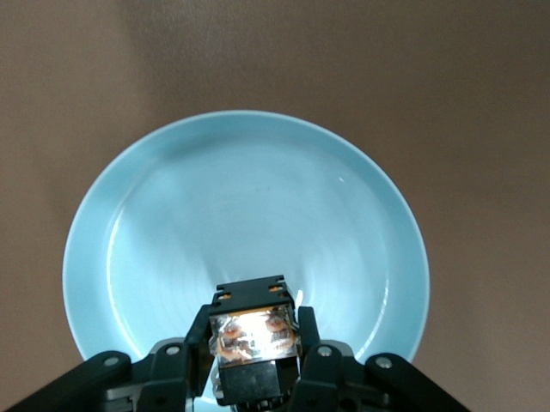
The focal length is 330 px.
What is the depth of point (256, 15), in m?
0.164
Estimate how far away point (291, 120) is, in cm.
15.8
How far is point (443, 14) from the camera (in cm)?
16.3
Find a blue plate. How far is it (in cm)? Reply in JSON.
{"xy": [224, 196], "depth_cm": 17.3}
